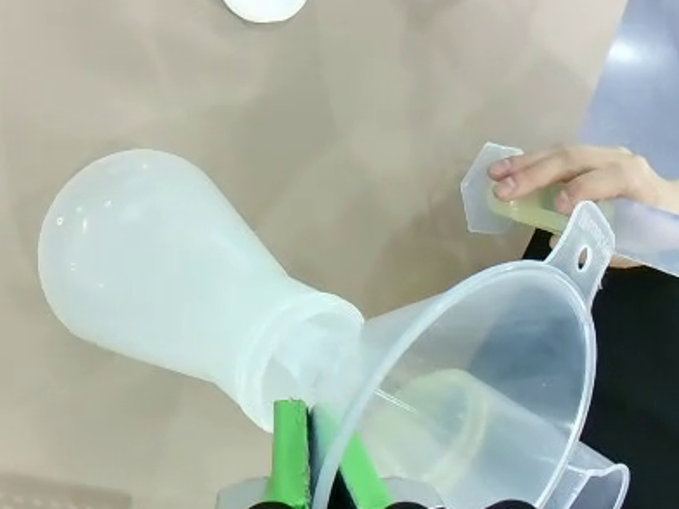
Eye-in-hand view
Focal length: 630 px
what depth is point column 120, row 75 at Its depth is about 29.0 cm.
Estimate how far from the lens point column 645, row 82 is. 241.7 cm or so.
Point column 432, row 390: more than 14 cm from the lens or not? Yes.
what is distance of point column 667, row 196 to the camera It's 40.6 cm away.
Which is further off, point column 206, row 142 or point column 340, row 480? Point column 206, row 142 lies farther out.
